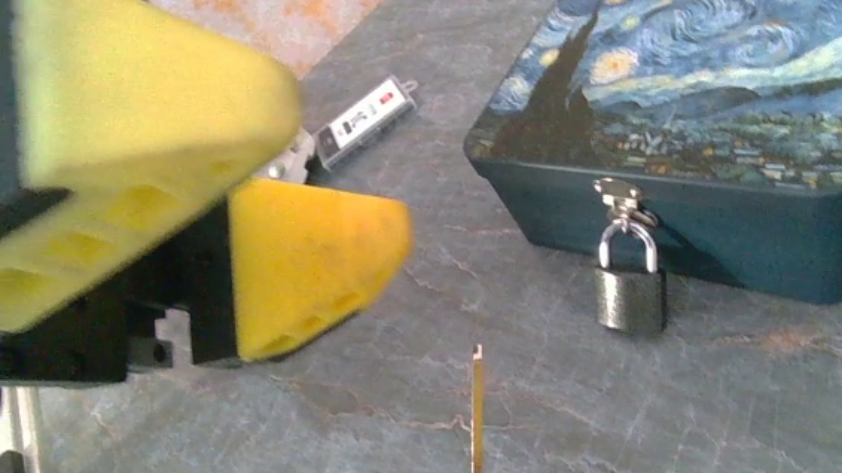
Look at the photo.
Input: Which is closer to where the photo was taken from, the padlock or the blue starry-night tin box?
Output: the blue starry-night tin box
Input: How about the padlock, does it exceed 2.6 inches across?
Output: no
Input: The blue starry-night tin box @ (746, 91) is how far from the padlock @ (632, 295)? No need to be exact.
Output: 4 inches
